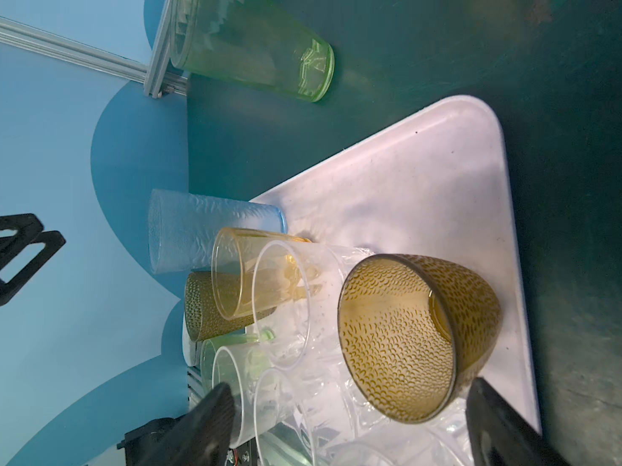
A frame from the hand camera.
What offset, measured in the gripper's frame, separates the fingertips from the tall green tumbler?
A) left: 81 millimeters, then up: 114 millimeters, then forward: 218 millimeters
B) right: 81 millimeters, then down: 114 millimeters, then forward: 218 millimeters
C) right: 81 millimeters, then up: 114 millimeters, then forward: 218 millimeters
D) left: 81 millimeters, then down: 114 millimeters, then forward: 218 millimeters
Answer: A) left: 81 millimeters, then up: 114 millimeters, then forward: 218 millimeters
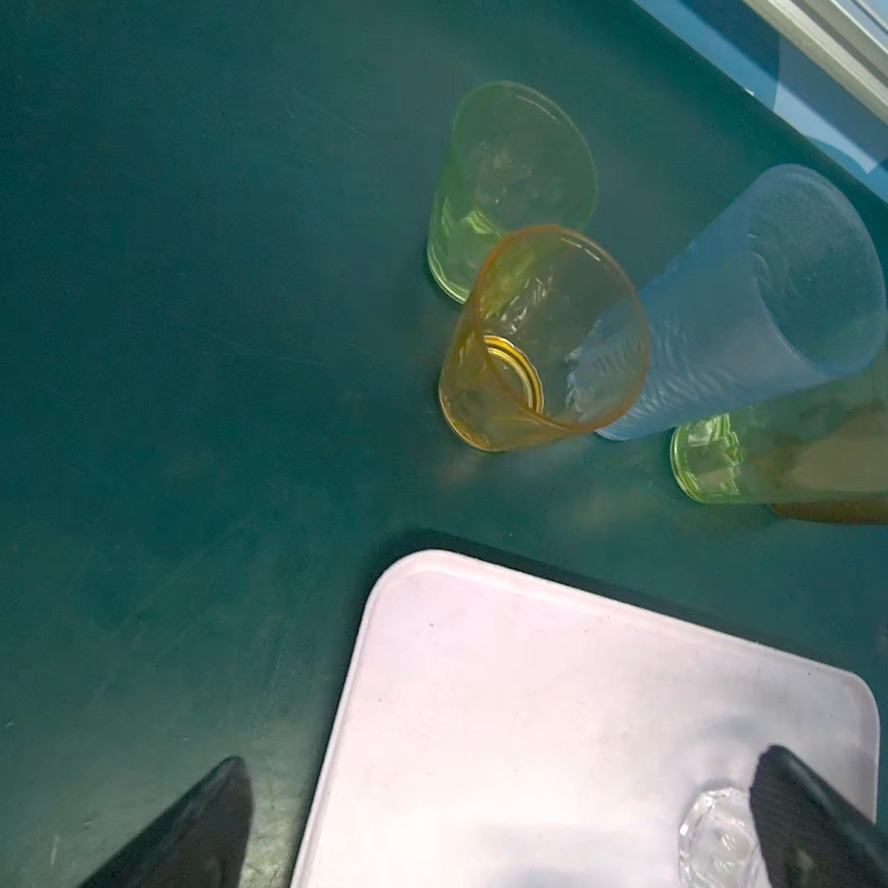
What offset, measured in the gripper's frame, separates the fingertips from the tall blue tumbler?
A) right: 93 millimeters, then down: 70 millimeters, then forward: 133 millimeters
B) left: 93 millimeters, then up: 70 millimeters, then forward: 133 millimeters
C) left: 93 millimeters, then down: 70 millimeters, then forward: 133 millimeters
D) right: 93 millimeters, then up: 70 millimeters, then forward: 133 millimeters
Answer: D) right: 93 millimeters, then up: 70 millimeters, then forward: 133 millimeters
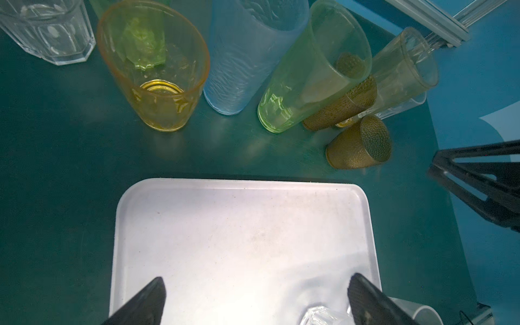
What offset, measured in the gripper's frame, separates the fingertips from the tall blue tumbler at (257, 28)?
A) right: 3 millimeters, then up: 122 millimeters, then forward: 112 millimeters
B) right: 3 millimeters, then down: 122 millimeters, then forward: 112 millimeters
Answer: A) right: 3 millimeters, then up: 122 millimeters, then forward: 112 millimeters
